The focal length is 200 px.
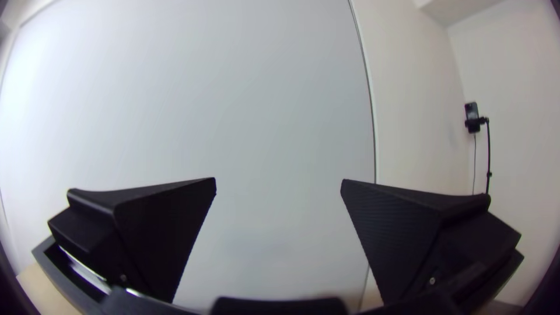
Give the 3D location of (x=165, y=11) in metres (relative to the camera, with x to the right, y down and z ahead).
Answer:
(-0.357, -0.383, 0.468)

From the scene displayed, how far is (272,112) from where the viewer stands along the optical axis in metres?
0.531

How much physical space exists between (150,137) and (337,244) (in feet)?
2.037

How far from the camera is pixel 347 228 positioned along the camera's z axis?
1.833 feet

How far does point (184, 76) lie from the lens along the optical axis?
1.547 feet

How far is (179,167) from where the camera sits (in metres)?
0.447

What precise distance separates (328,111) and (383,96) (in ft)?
0.812

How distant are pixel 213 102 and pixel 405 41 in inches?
33.57

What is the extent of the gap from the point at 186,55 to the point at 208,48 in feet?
0.214

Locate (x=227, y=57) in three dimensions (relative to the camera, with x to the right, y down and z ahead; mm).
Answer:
(-141, -209, 512)

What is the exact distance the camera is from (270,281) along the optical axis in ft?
1.570

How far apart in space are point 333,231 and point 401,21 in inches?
37.62

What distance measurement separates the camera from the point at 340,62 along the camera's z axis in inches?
24.20

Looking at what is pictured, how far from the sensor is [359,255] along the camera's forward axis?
1.846ft

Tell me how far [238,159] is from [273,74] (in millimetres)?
251

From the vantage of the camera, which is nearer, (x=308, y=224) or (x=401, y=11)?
(x=308, y=224)

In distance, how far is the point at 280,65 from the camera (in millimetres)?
554

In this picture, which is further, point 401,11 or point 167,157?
point 401,11

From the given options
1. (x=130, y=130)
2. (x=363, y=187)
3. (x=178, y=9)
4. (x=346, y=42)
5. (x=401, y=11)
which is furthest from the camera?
(x=401, y=11)

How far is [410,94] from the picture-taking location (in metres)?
0.689

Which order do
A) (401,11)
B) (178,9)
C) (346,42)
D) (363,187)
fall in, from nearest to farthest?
(363,187)
(178,9)
(346,42)
(401,11)

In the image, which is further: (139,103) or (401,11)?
(401,11)

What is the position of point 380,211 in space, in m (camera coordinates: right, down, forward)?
(0.041, 0.031, 0.068)
